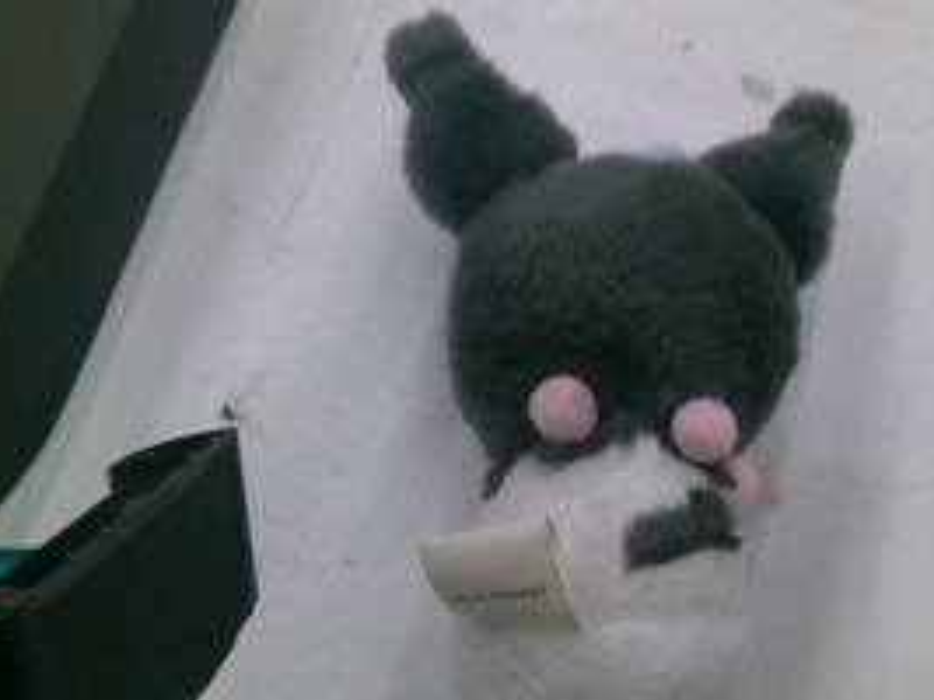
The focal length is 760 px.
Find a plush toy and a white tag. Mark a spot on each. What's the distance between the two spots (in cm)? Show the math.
Plush toy: at (638, 257), depth ≈ 11.6 cm
White tag: at (491, 568), depth ≈ 9.7 cm
Gap across the image ≈ 4.9 cm
Depth gap = 11.6 - 9.7 = 1.9 cm
Straight-line distance = sqrt(gap across the image^2 + depth gap^2) = sqrt(4.9^2 + 1.9^2) = 5.3 cm
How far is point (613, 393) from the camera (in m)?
0.11
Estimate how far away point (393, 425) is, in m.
0.17
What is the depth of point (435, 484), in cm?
16.4
